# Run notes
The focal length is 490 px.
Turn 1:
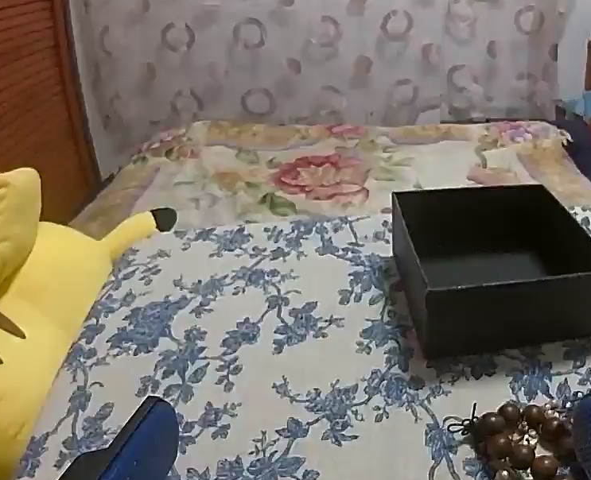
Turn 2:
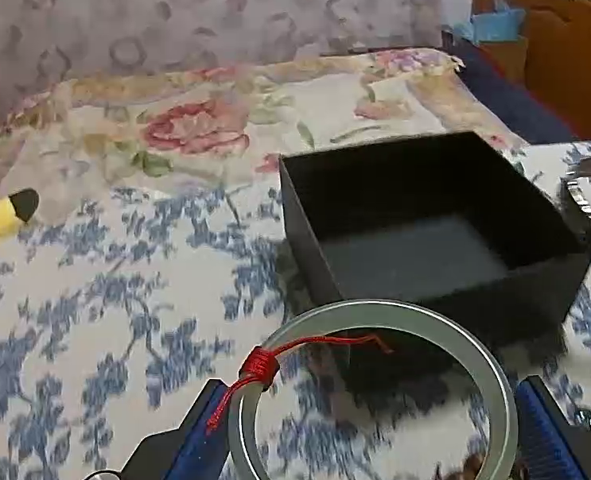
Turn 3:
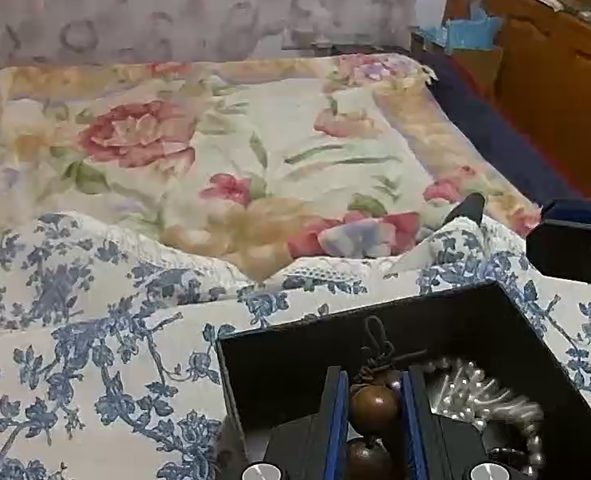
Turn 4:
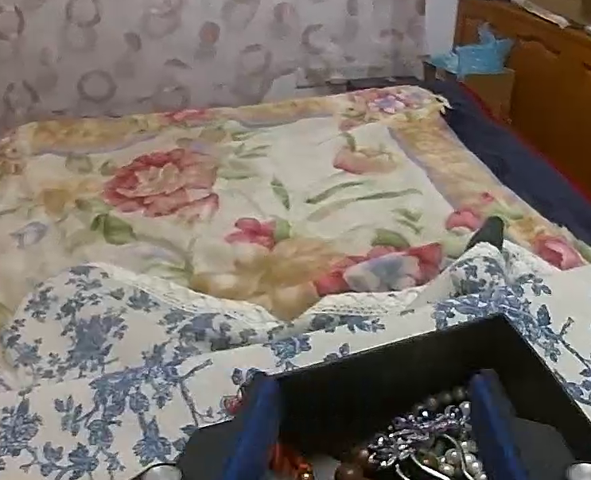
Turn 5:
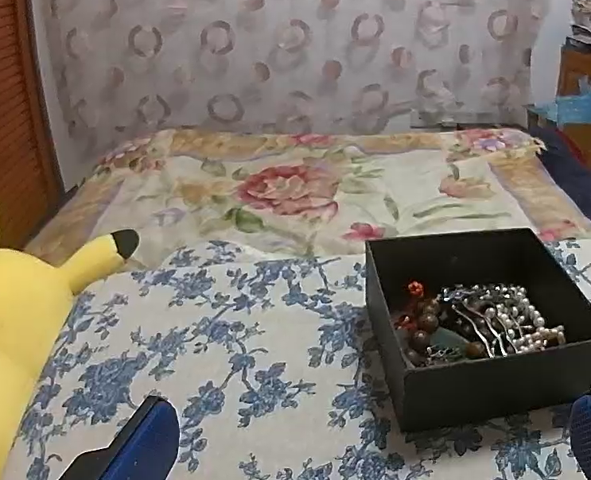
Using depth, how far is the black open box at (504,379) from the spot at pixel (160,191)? It comes to 106.9 cm.
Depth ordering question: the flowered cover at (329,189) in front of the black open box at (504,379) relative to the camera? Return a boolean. false
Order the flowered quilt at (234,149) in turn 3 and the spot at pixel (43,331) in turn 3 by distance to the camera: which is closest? It looks like the spot at pixel (43,331) in turn 3 is nearer.
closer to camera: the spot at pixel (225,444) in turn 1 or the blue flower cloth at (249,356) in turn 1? the spot at pixel (225,444) in turn 1
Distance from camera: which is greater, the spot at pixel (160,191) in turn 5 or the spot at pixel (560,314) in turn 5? The spot at pixel (160,191) in turn 5 is further away.
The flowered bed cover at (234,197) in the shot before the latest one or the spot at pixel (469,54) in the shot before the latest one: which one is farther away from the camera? The spot at pixel (469,54) in the shot before the latest one.
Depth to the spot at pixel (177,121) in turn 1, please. The spot at pixel (177,121) in turn 1 sits about 222.7 cm away.
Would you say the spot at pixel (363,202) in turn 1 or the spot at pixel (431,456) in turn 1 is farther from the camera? The spot at pixel (363,202) in turn 1 lies farther out.
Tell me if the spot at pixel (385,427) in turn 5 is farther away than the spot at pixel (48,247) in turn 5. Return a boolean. false
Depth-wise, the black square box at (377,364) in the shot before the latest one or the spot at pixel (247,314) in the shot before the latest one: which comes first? That would be the black square box at (377,364) in the shot before the latest one.
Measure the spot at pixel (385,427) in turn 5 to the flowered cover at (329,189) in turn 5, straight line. I'd say 96.0 cm.
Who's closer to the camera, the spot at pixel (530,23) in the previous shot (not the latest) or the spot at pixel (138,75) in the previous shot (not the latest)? That's the spot at pixel (530,23) in the previous shot (not the latest).
